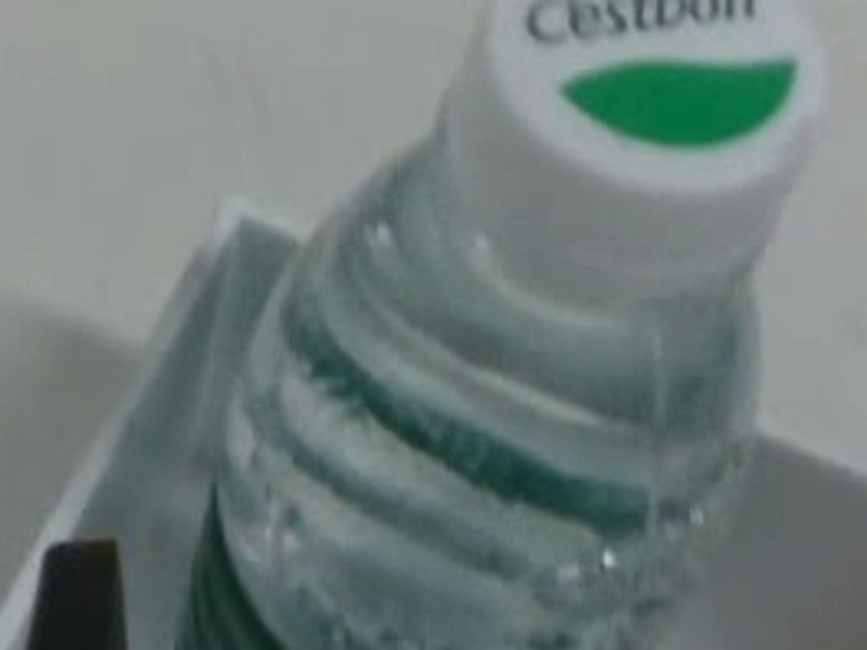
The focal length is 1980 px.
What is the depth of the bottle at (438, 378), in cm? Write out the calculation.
Actual size ≈ 5.6 cm
Edges: (254, 322), (741, 471)
Size in the image = √((741 − 254)² + (471 − 322)²) = 509 px
Depth = focal length × actual size / size in the image = 1980 × 5.6 / 509 = 21.8 cm
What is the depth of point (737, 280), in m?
0.19
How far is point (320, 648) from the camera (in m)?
0.23
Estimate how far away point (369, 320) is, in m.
0.20
